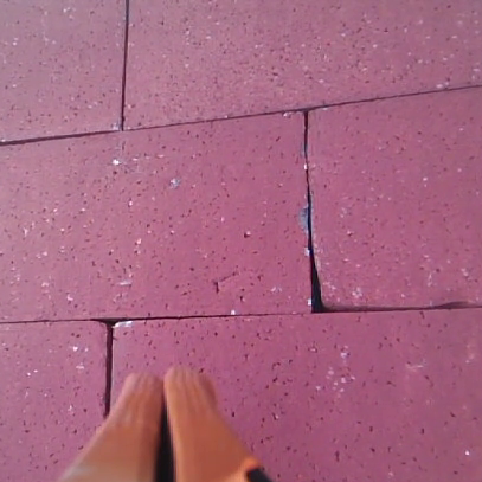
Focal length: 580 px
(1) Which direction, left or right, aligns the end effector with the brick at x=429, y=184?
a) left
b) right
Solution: b)
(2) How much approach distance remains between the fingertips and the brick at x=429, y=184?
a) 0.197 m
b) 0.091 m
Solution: a)
